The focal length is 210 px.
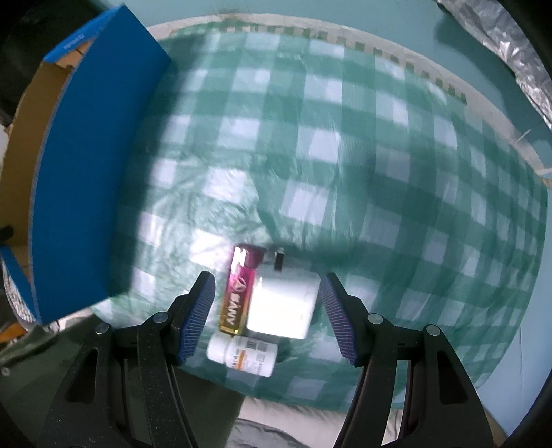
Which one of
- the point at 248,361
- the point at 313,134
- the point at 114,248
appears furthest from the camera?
the point at 114,248

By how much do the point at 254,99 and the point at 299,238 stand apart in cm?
13.2

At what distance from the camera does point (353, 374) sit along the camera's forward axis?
165 mm

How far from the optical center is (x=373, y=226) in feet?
0.538

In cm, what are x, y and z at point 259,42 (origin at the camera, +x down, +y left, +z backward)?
(-19.5, 0.9, -16.7)

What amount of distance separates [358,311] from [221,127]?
0.178 m

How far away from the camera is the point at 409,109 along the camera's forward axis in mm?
153

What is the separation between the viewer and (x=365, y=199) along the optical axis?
16.4cm

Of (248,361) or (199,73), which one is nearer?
(248,361)

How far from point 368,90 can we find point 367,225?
13.0cm

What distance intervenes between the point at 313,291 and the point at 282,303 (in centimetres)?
2.4

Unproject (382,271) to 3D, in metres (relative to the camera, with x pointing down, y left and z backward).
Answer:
(0.042, -0.101, -0.164)

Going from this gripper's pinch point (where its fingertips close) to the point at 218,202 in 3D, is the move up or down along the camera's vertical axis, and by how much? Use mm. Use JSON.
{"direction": "up", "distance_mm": 54}

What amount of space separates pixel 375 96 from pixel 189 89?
18.8 centimetres

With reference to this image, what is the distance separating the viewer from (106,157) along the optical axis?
15.5 cm

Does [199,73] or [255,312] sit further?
[199,73]

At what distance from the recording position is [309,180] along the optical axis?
170 millimetres

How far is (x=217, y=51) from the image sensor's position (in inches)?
6.85

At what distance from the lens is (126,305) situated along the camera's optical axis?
193 mm

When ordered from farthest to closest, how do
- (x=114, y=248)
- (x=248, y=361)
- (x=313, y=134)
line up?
(x=114, y=248)
(x=313, y=134)
(x=248, y=361)

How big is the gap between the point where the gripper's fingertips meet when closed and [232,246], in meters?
0.059

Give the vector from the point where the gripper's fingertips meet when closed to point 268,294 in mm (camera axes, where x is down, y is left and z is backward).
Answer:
(15, 1, -18)

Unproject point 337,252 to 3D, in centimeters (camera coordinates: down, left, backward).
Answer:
(2.4, -5.8, -16.8)

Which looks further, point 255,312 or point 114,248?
point 114,248

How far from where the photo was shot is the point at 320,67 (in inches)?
6.39

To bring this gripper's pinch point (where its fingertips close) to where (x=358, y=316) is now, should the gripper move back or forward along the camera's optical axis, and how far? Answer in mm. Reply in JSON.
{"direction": "back", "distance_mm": 54}

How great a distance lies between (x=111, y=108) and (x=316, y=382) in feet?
1.102
